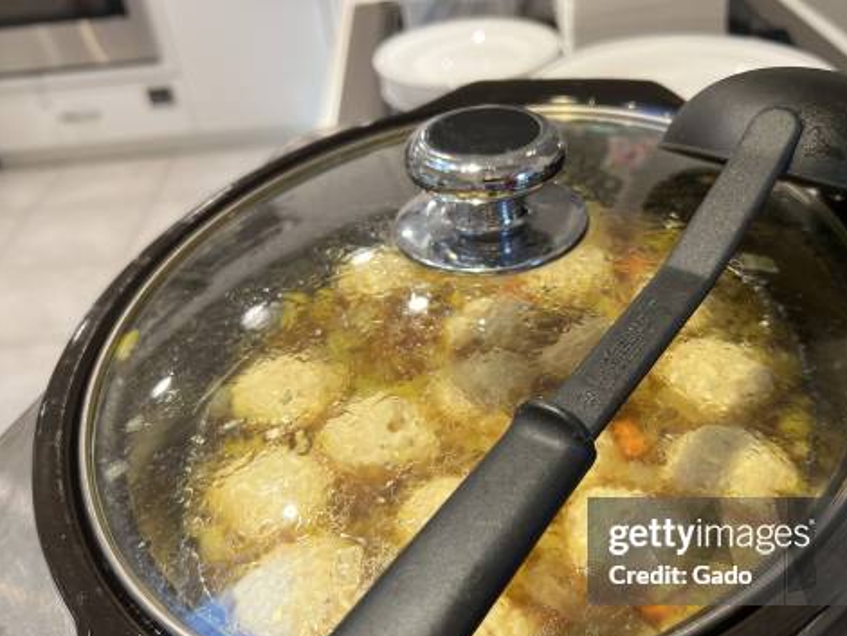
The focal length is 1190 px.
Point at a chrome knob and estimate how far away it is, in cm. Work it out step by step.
Pixel: (489, 193)
Endpoints: (406, 204), (579, 197)
Size in the image = √((579 - 406)² + (204 - 197)²) = 173 px
Real size ≈ 5.6 cm
Distance from the camera = focal length · real size / size in the image = 1190 · 5.6 / 173 = 38.5 cm
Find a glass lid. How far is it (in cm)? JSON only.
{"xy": [433, 368], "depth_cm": 37.6}
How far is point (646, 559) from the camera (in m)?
0.34
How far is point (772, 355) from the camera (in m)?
0.38
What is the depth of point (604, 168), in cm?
44.8
